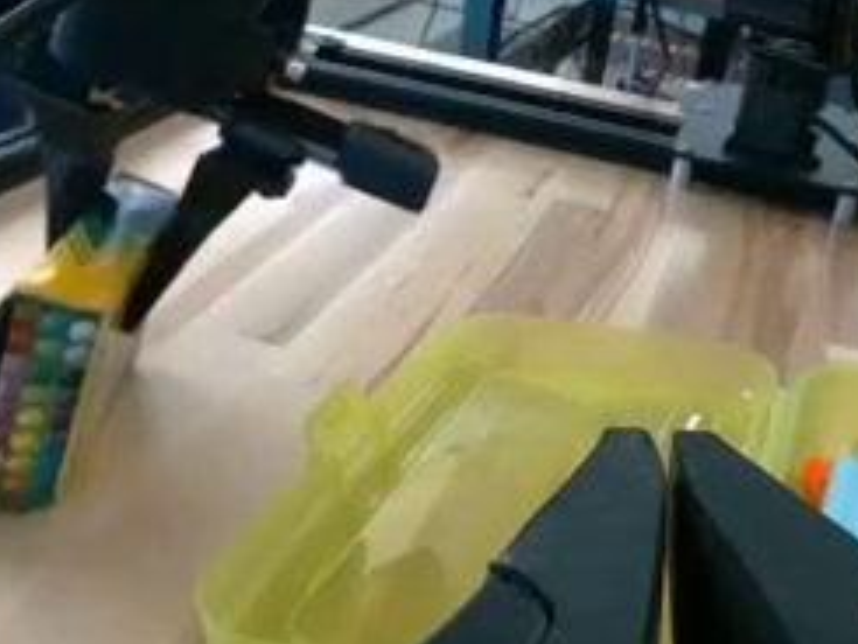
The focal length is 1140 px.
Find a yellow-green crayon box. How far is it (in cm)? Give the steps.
Pixel: (54, 351)
Edges: (12, 508), (91, 214)
Span in the image = sqrt((91 - 12)**2 + (508 - 214)**2) = 304 px
Real span ~ 9.4 cm
Distance = focal length * real span / span in the image = 1140 * 9.4 / 304 = 35.2 cm
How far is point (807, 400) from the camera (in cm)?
47.7
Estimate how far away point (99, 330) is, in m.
0.34
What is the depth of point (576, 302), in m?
0.54
